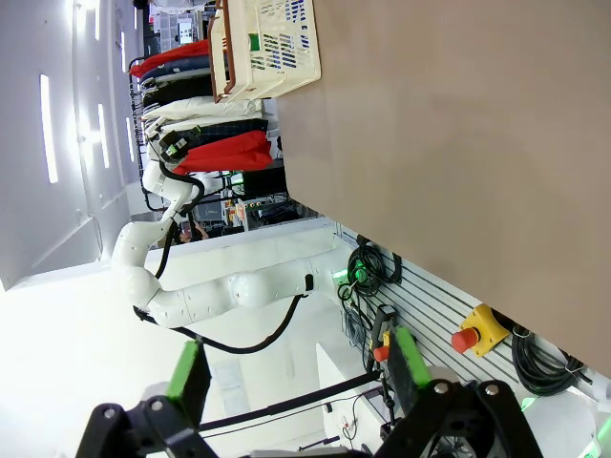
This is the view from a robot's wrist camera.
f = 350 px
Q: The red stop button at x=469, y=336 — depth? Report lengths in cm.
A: 51.6 cm
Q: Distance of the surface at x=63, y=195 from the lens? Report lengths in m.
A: 3.002 m
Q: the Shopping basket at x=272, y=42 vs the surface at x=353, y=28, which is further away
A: the Shopping basket at x=272, y=42
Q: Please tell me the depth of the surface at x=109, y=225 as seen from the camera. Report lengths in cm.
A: 459.2 cm
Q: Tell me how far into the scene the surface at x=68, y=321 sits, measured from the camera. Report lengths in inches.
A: 67.4 in
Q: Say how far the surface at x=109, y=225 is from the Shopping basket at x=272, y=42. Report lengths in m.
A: 4.877 m
